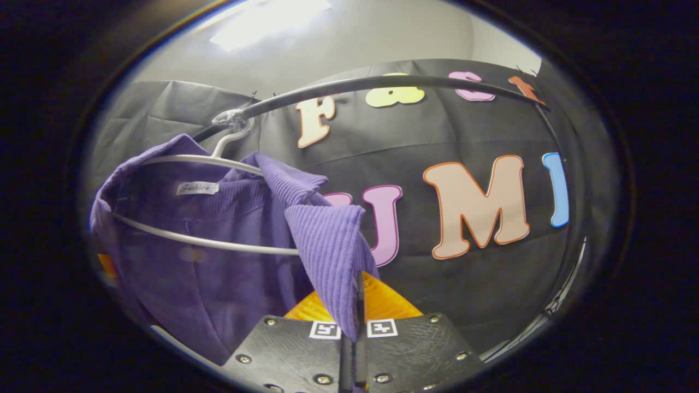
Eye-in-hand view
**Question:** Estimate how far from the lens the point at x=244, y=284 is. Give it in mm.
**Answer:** 146

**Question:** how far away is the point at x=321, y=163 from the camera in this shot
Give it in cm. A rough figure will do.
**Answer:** 61

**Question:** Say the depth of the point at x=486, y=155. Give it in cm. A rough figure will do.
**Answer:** 38

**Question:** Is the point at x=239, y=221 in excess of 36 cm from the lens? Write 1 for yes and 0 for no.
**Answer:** 0

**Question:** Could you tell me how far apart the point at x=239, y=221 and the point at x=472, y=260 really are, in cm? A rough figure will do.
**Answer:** 55

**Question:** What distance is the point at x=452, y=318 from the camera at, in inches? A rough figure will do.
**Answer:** 15

